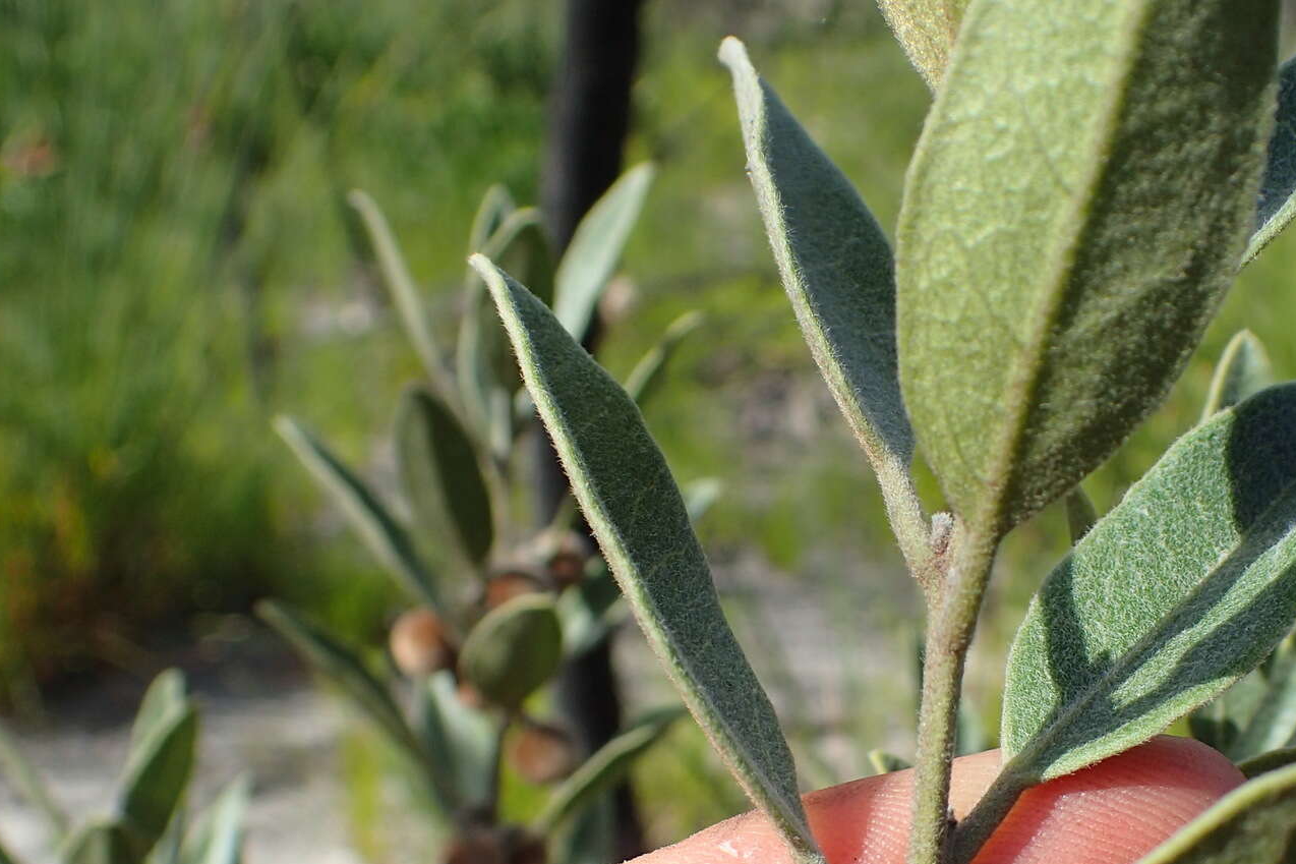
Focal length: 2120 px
How big is the green leaf located at (x=651, y=553) along its longest side?
40 millimeters

Say the depth of the green leaf located at (x=651, y=553).
127 millimeters

